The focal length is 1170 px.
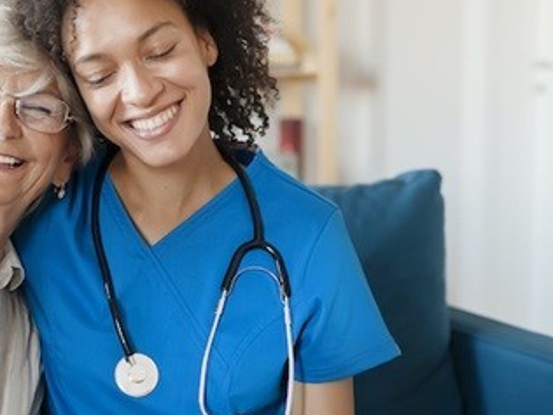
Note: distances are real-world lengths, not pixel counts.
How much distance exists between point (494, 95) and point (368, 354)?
315 cm

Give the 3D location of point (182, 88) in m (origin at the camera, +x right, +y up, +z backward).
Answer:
(-0.11, 0.14, -1.40)

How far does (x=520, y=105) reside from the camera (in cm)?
441

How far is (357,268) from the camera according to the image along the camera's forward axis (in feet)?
4.74

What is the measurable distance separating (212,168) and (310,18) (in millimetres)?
3575

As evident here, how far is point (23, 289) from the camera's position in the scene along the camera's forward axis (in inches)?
60.8

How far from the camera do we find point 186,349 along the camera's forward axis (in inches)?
56.1

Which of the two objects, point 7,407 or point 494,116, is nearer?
point 7,407

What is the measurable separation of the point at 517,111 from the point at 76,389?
126 inches

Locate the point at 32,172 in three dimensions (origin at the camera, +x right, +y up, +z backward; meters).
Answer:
(-0.29, 0.04, -1.39)

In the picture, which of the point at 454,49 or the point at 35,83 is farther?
the point at 454,49

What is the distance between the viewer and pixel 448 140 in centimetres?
464

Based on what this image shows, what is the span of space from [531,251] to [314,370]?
3.19m

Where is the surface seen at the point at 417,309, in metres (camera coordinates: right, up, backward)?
(0.23, -0.17, -1.96)

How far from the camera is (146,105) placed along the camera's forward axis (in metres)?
1.37

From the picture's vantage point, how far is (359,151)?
5.16 metres

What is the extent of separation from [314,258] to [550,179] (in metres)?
3.09

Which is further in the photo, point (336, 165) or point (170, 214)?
point (336, 165)

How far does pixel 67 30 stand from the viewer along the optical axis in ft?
4.57

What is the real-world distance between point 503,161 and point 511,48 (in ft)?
1.38

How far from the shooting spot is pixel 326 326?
1.40 m
